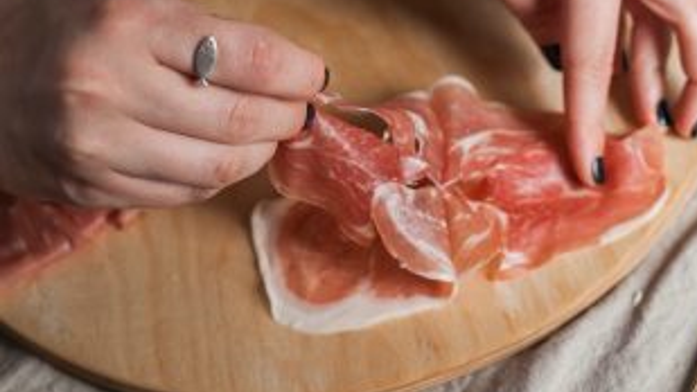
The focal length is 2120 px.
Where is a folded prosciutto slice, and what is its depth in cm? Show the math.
Location: (434, 203)
Endpoints: (258, 244), (659, 154)
Apparent size = sqrt((659 - 258)^2 + (244 - 154)^2) = 411 px
Actual size: about 18.0 cm
Depth = focal length * actual size / apparent size = 2120 * 18.0 / 411 = 92.8 cm
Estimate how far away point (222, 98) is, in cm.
86.2
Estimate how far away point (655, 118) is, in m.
0.96
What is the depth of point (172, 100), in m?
0.86
